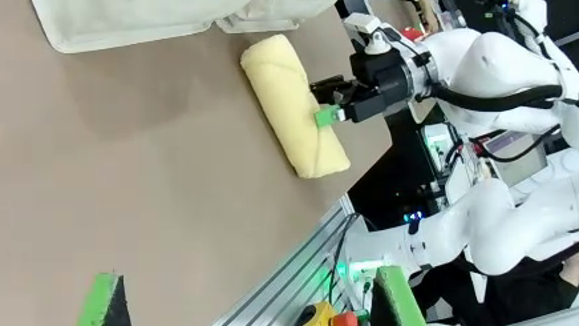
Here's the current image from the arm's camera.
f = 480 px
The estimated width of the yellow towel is 7.7 centimeters.
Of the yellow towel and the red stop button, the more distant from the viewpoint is the red stop button.
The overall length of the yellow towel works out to 21.7 centimeters.
